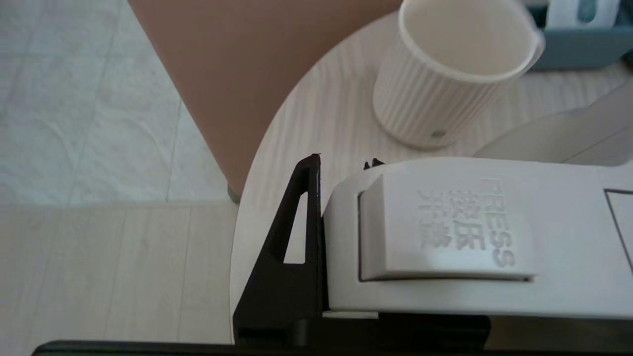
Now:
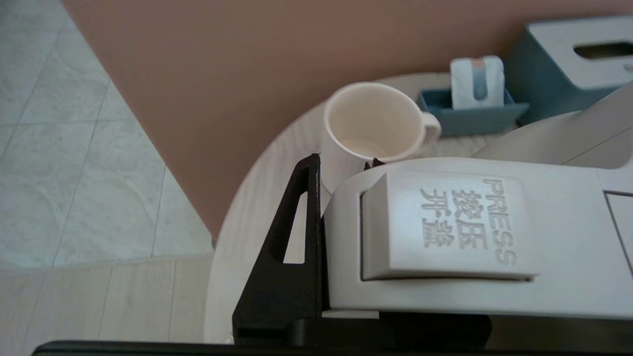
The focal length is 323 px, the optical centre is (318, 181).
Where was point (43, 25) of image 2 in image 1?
out of view
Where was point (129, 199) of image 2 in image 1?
[143, 141]
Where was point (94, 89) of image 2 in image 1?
[104, 21]
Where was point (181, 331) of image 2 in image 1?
[196, 276]
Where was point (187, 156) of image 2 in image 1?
[205, 89]
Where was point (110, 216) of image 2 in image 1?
[124, 158]
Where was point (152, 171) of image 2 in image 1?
[166, 112]
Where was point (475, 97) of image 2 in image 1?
[579, 17]
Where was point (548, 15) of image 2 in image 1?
out of view
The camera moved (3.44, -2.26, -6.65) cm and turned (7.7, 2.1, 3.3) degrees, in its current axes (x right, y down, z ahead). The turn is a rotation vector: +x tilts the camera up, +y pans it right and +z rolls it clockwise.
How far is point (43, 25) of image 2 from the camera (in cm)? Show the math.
Same point in image 1: out of view, so can't triangulate
Depth by eye ≈ 161.0 cm
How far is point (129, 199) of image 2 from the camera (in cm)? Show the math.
Same point in image 1: (143, 141)
Lens distortion: small
Without the rotation = (143, 141) rotated by (-7.7, -2.1, -3.3) degrees = (128, 195)
Shift in y = 195 - 199 = -4 px, too small to triangulate
Depth by eye ≈ 120.0 cm
